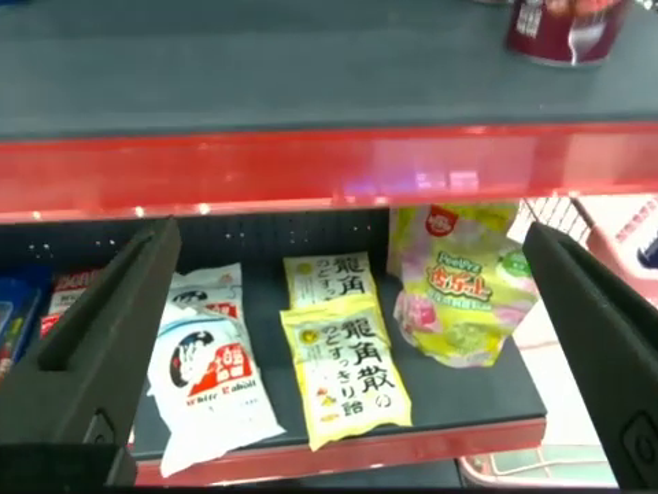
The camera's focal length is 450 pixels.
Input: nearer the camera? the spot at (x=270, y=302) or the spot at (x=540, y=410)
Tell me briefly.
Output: the spot at (x=540, y=410)
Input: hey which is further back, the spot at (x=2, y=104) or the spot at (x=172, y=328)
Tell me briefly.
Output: The spot at (x=172, y=328).
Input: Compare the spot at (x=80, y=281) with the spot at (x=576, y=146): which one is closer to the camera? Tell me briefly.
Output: the spot at (x=576, y=146)
